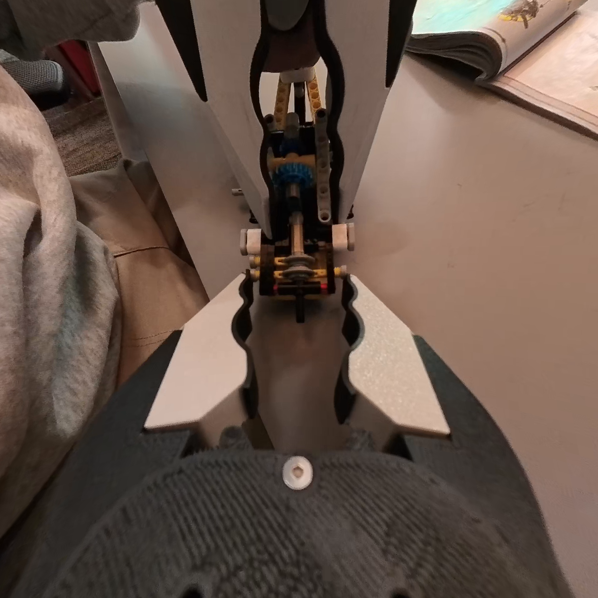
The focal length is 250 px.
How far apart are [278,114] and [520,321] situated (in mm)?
192

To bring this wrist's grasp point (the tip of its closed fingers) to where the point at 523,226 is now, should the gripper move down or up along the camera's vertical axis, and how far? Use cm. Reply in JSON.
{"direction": "up", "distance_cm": 3.3}

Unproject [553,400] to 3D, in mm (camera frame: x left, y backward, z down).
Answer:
(-131, -130, 52)

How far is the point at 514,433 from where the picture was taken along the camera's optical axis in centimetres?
12.7

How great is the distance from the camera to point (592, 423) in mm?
124

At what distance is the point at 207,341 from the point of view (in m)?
0.086

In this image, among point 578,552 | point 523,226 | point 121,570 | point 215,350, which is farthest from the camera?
point 523,226

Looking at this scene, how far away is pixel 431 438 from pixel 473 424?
0.041 feet

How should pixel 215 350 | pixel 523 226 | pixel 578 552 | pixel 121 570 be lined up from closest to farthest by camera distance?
1. pixel 121 570
2. pixel 215 350
3. pixel 578 552
4. pixel 523 226

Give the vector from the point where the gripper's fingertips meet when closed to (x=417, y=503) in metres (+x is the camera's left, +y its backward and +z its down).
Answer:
(-0.022, 0.107, 0.052)

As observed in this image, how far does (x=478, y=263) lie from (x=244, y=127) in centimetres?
15.6

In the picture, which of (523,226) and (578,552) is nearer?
(578,552)

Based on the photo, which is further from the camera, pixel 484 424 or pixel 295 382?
pixel 295 382

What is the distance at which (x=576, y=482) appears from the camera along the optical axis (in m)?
0.117

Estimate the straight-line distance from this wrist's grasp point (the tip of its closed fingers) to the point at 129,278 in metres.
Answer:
0.163

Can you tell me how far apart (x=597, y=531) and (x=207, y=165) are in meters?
0.320

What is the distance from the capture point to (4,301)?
0.340 ft

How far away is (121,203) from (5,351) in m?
0.213

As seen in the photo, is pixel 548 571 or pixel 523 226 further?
pixel 523 226

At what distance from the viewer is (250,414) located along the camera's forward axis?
3.04 inches

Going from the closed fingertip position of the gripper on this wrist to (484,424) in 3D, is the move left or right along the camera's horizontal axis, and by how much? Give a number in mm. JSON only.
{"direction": "right", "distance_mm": 46}

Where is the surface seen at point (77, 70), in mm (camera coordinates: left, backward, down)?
(1193, -1349, -1230)

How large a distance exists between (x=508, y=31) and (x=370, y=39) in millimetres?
186

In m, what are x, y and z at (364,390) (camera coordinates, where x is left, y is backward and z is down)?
(-0.018, -0.071, 0.026)

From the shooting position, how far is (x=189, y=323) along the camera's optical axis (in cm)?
9.5

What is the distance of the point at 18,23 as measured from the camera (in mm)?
190

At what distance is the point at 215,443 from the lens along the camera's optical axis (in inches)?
2.64
